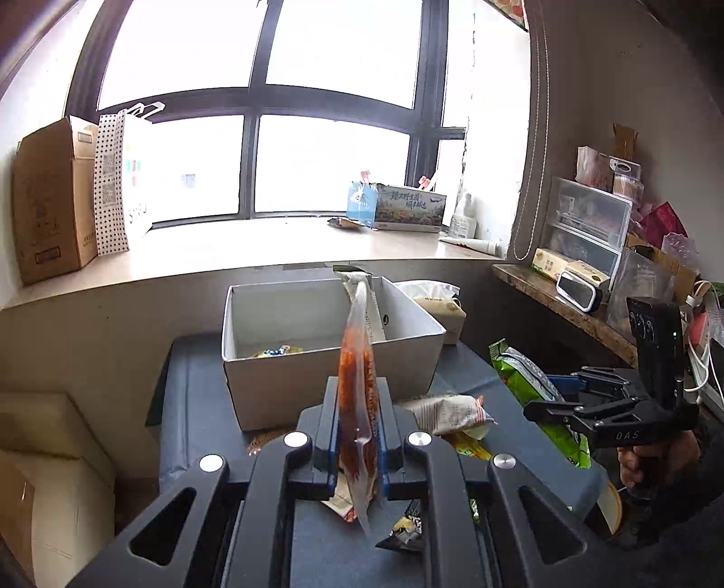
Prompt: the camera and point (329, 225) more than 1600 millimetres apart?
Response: nope

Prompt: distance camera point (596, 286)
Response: Close to 502 millimetres.

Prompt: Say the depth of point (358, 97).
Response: Point (358, 97) sits about 859 millimetres away.

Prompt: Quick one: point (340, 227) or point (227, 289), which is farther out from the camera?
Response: Point (340, 227) is the farther one.

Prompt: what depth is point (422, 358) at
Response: About 376 millimetres from the camera.

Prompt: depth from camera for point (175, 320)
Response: Its depth is about 467 millimetres.

